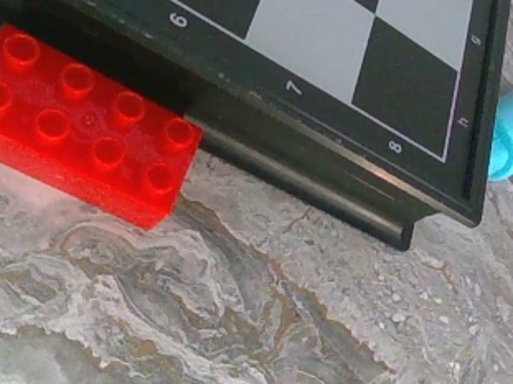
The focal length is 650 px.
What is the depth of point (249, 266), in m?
0.218
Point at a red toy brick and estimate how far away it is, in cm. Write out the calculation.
Position in the image: (76, 124)
Endpoints: (48, 185), (103, 76)
Size in the image = sqrt((103 - 48)**2 + (185 - 76)**2) = 122 px
Real size ~ 3.5 cm
Depth = focal length * real size / size in the image = 650 * 3.5 / 122 = 18.6 cm
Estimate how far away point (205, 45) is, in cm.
18.6
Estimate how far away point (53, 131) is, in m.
0.174
